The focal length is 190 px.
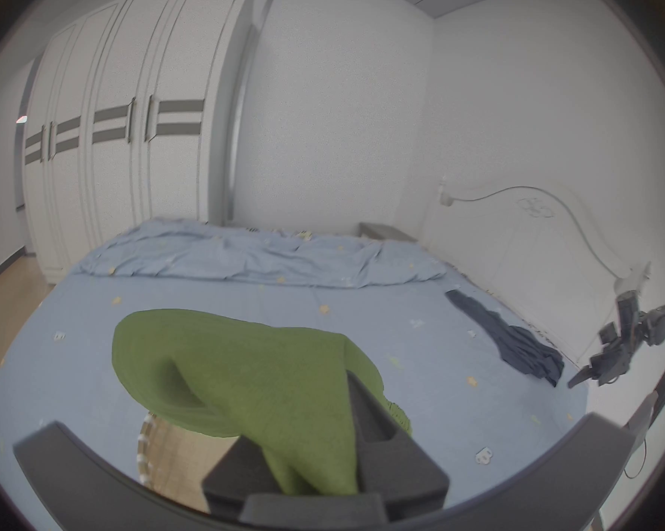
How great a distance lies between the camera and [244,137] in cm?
118.4

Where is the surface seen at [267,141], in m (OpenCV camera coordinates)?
(-0.478, -0.931, 1.257)

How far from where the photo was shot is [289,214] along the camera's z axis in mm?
1584

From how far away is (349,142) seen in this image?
145.5 cm

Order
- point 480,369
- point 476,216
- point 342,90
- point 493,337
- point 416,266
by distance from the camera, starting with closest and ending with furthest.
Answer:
point 480,369 < point 493,337 < point 416,266 < point 476,216 < point 342,90

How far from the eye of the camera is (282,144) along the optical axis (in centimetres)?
130.6

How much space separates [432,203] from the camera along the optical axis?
4.587ft

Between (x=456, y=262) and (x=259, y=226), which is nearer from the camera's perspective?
(x=456, y=262)

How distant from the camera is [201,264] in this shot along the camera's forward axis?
543mm

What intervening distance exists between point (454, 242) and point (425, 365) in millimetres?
1088

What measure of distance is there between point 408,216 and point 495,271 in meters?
0.98

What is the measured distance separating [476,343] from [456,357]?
0.14 m

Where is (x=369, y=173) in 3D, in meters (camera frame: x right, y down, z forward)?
(0.339, -0.825, 1.642)

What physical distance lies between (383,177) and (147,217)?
6.022ft

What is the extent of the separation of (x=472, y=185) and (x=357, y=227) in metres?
1.05

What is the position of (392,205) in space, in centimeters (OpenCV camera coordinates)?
(60.1, -60.6, 186.8)

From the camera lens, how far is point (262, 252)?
667 millimetres

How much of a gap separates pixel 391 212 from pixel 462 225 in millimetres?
837

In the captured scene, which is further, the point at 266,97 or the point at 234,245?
the point at 266,97

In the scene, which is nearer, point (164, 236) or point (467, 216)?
point (164, 236)

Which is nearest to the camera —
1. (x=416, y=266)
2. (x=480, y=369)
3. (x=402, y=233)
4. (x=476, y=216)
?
(x=480, y=369)

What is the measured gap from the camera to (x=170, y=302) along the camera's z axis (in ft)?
1.36

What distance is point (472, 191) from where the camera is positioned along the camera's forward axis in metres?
1.08
